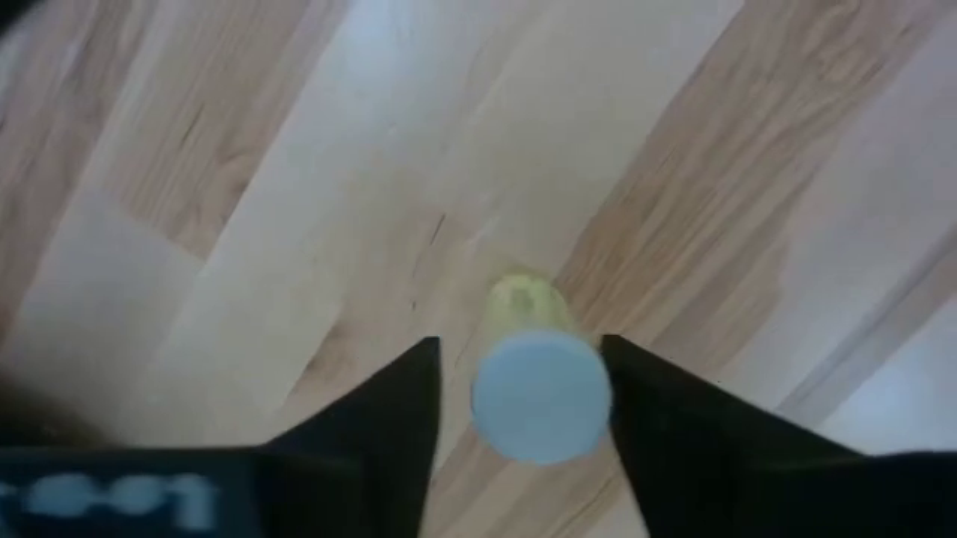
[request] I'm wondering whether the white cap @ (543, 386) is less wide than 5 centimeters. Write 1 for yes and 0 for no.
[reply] 1
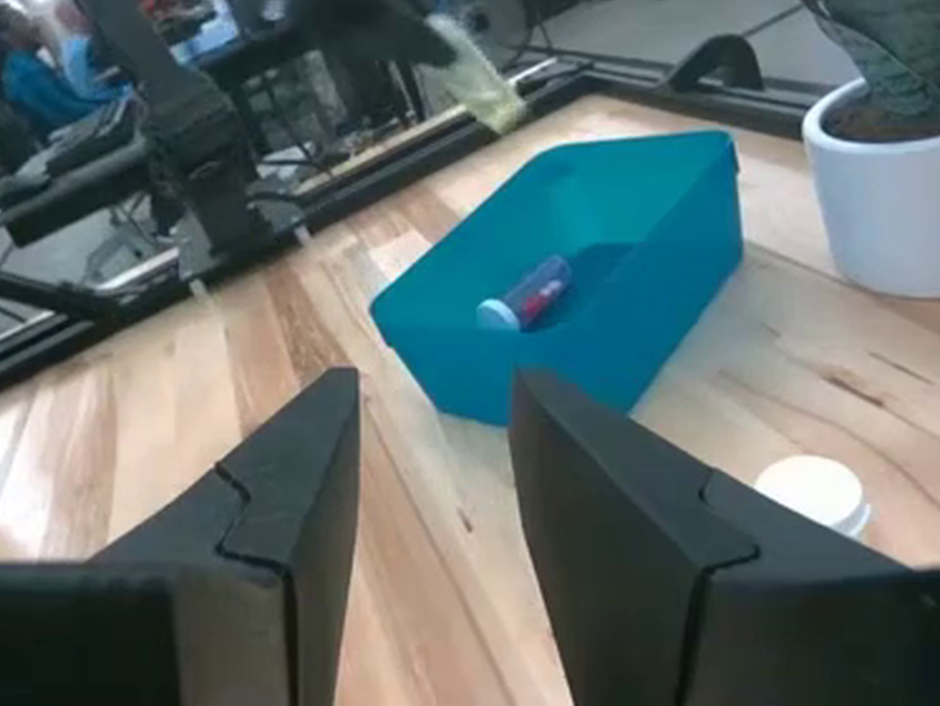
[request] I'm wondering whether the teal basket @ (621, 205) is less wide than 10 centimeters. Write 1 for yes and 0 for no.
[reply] 0
